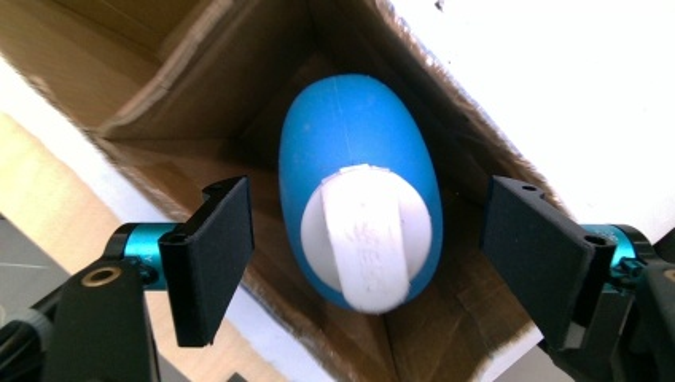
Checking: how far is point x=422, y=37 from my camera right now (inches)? 10.3 inches
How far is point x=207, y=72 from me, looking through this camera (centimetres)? 13.4 centimetres
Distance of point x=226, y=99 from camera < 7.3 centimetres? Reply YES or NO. NO
